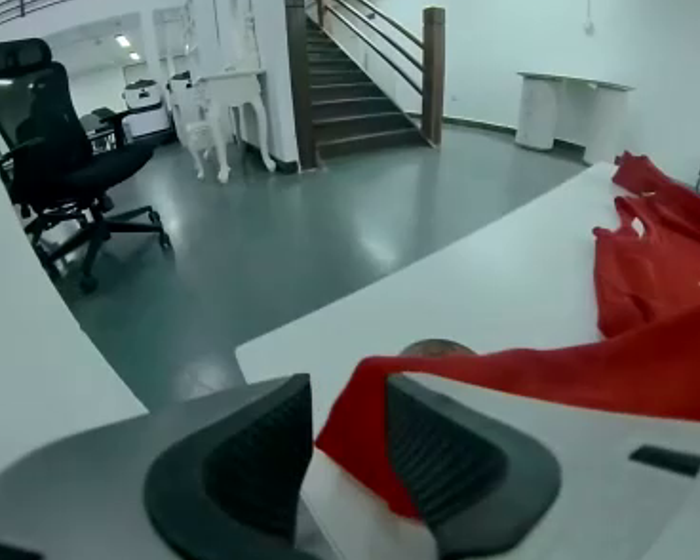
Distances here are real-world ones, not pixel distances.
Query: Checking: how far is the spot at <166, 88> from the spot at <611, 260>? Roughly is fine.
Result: 565 cm
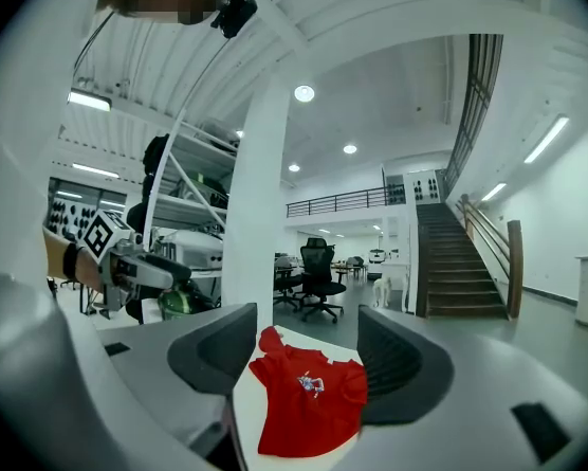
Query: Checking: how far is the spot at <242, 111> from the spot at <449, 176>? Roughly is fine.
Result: 599 cm
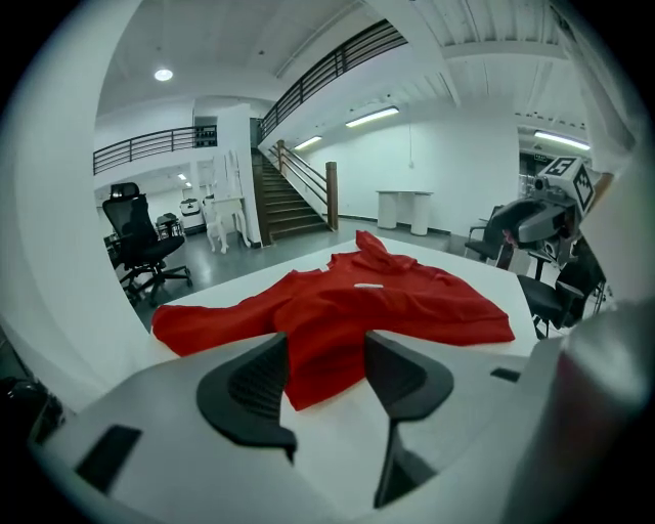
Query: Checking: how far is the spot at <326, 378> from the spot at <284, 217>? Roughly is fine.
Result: 289 cm
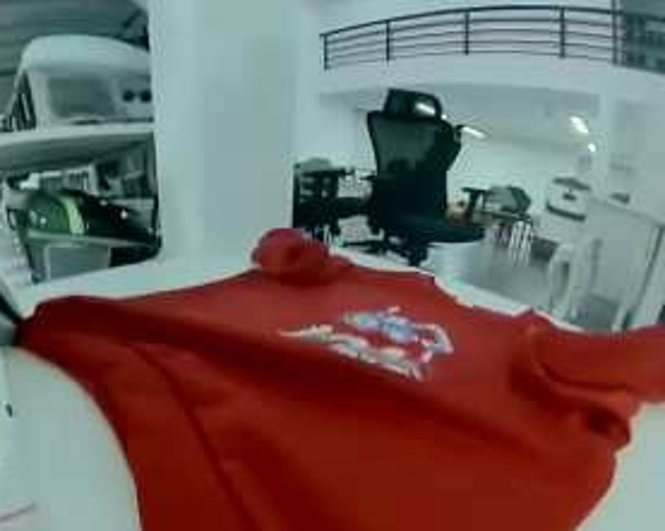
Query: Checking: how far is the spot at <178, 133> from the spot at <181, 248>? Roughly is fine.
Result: 26 cm
